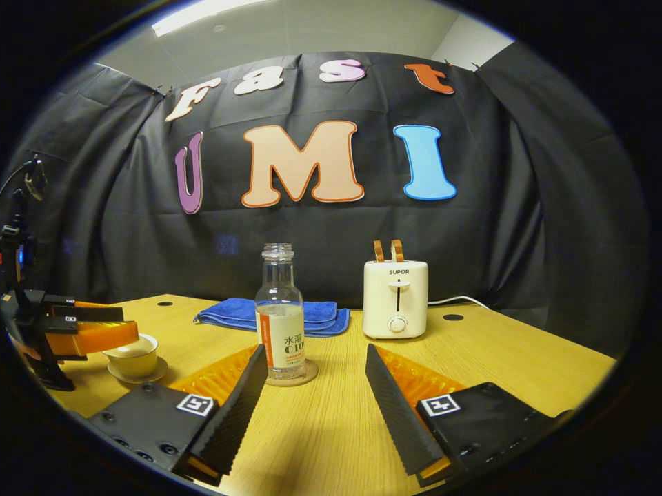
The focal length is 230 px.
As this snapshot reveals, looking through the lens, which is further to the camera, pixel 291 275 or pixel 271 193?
pixel 271 193

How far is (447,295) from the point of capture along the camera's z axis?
0.599 m

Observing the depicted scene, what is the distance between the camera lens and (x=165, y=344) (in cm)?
28.7

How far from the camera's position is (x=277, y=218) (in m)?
0.646

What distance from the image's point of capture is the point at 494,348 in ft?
0.887

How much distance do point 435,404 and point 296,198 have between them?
2.100 ft

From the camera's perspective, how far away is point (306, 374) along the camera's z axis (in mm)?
254

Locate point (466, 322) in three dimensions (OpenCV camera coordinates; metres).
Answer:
(0.330, 0.201, 0.432)

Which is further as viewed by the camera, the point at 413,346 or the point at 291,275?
the point at 413,346

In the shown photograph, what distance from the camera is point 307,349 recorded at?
0.351 meters

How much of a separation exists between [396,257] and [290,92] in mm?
773

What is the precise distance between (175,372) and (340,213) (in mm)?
582

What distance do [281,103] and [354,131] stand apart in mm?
312

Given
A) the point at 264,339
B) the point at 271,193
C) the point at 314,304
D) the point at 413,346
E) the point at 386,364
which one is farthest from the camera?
the point at 271,193

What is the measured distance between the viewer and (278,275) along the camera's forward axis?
0.255m

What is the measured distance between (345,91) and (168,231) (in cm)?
90.1

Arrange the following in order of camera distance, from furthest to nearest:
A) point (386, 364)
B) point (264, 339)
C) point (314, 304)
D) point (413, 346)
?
1. point (314, 304)
2. point (413, 346)
3. point (264, 339)
4. point (386, 364)

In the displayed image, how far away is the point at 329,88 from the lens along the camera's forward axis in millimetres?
619

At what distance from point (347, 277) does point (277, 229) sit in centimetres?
26.4

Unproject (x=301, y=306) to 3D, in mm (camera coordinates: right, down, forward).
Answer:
(-36, 81, 258)

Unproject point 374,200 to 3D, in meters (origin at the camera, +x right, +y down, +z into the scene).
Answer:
(0.127, -0.155, 0.616)

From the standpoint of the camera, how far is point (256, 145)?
2.115 ft

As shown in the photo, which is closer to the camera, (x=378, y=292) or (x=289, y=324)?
(x=289, y=324)
